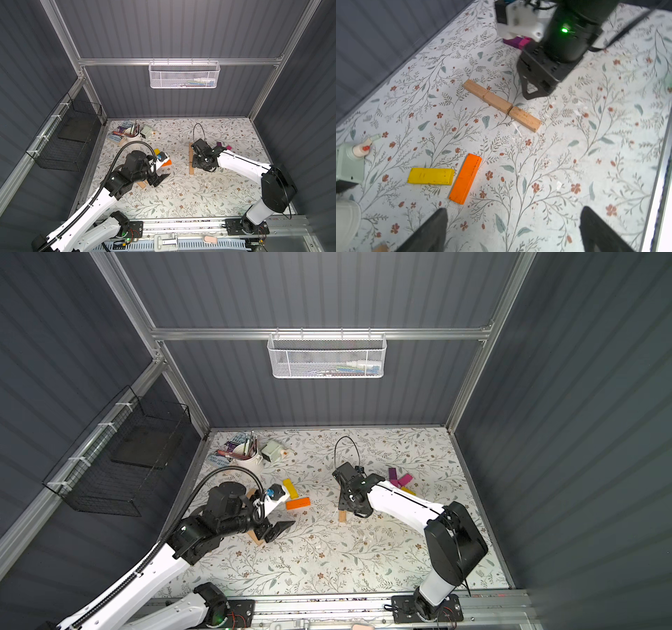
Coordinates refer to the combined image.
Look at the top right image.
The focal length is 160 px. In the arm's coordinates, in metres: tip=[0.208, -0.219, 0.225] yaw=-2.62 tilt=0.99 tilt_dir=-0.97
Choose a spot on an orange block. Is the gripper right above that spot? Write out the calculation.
Orange block: pixel (465, 178)
Spot straight below the gripper: (527, 218)
Offset right in the image ≈ -0.118 m
Offset up in the image ≈ 0.066 m
Image right, in the arm's axes = (cos(yaw), sin(yaw)) = (cos(-2.62), sin(-2.62)) = (-0.867, -0.498)
Image up, in the arm's axes = (-sin(yaw), cos(yaw)) = (0.498, -0.867)
Move = offset right × image right + offset up × image up = -0.118 × (-0.867, -0.498) + 0.066 × (0.498, -0.867) = (0.135, 0.002) m
Target = tip + move = (0.208, -0.219) + (0.135, 0.002) = (0.343, -0.217) m
Distance to move = √(0.135² + 0.002²) = 0.135 m
Lined up (within 0.02 m)? 0.135 ≥ 0.02, so no
